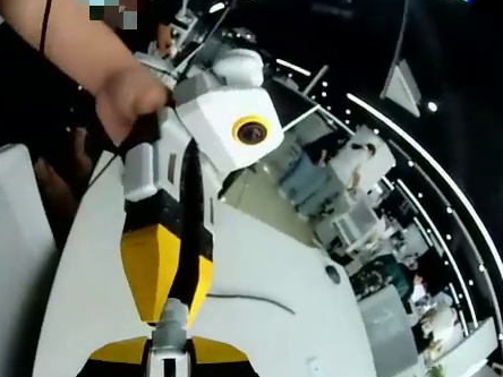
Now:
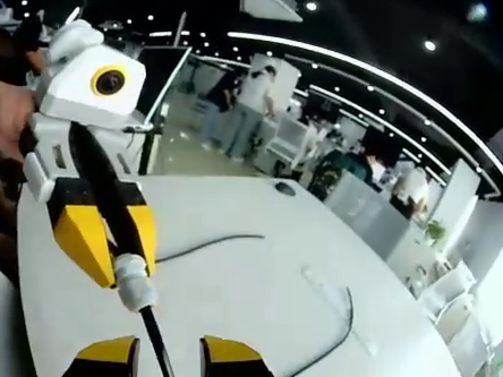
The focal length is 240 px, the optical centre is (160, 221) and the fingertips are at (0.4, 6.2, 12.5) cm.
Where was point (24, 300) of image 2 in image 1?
[60, 266]
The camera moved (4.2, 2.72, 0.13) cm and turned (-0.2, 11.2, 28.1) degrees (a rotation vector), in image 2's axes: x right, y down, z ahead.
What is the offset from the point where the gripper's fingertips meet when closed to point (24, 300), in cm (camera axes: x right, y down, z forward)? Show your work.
In image 1: (60, 266)
Lens distortion: too large to triangulate
Depth by eye ≈ 29.2 cm
Right of the camera ≈ -19.6 cm
Down from the camera ≈ 11.4 cm
Offset = (right, down, depth) - fingertips = (-19.6, 11.4, 29.2) - (0.4, 6.2, 12.5) = (-20.0, 5.2, 16.7) cm
Would the fingertips close on that exact spot? no
